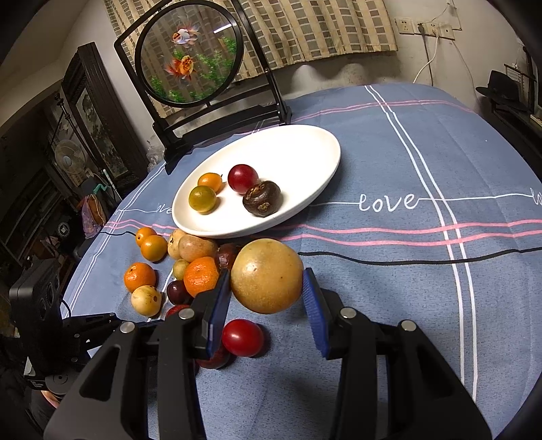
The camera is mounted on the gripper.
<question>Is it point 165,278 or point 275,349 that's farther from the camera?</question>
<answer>point 165,278</answer>
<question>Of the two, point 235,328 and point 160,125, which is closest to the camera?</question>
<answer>point 235,328</answer>
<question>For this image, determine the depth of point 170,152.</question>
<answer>about 535 mm</answer>
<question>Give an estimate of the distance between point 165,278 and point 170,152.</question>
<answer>about 430 mm</answer>
